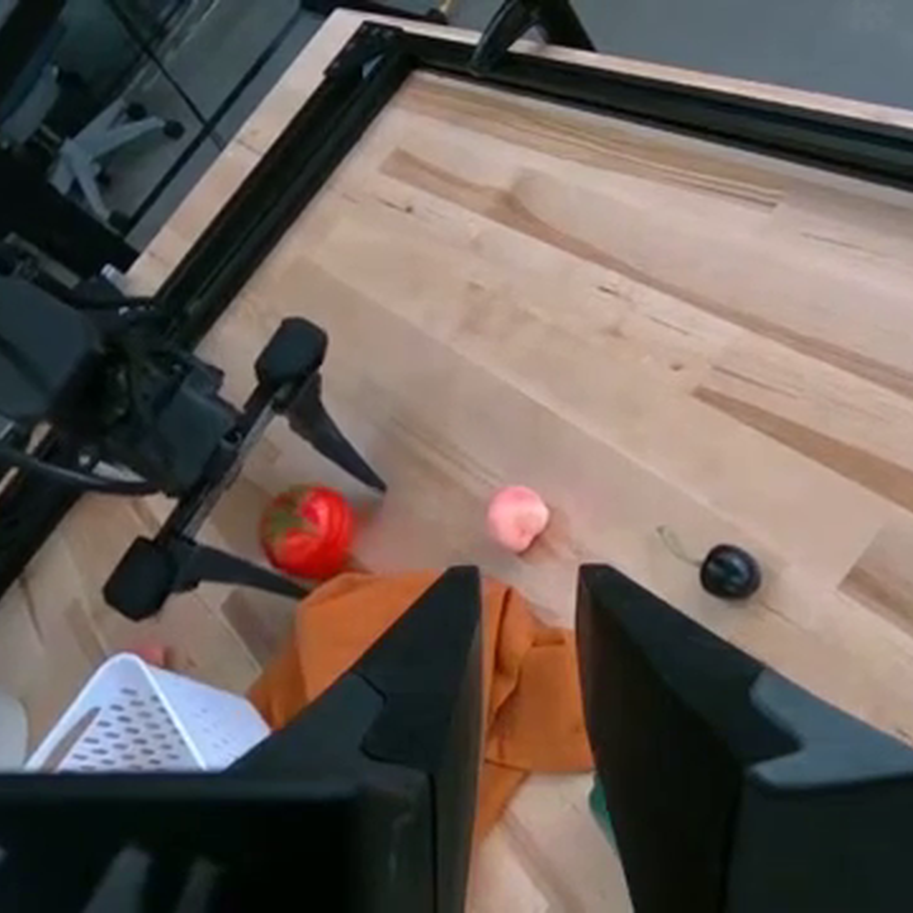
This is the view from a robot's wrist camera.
Is the tomato near 305,531 at a distance of less than 17 cm from the tips of the gripper fingers?
No.
Report fingertip-to-small pink fruit near 521,516 range. In cm, please. Round it. Reply in plain English.
The small pink fruit near 521,516 is 31 cm away.
